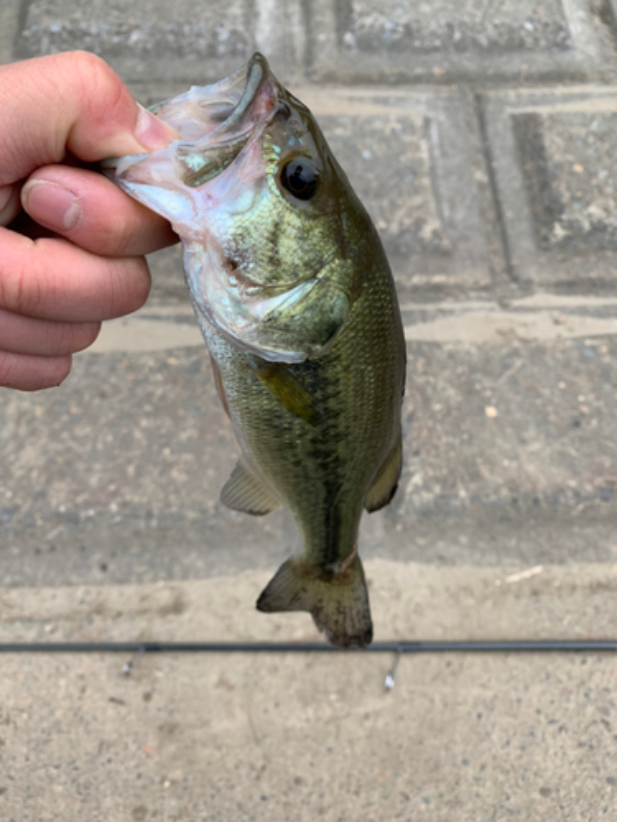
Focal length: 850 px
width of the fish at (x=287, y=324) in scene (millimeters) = 54
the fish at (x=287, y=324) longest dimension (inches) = 6.5
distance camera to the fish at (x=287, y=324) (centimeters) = 23.7
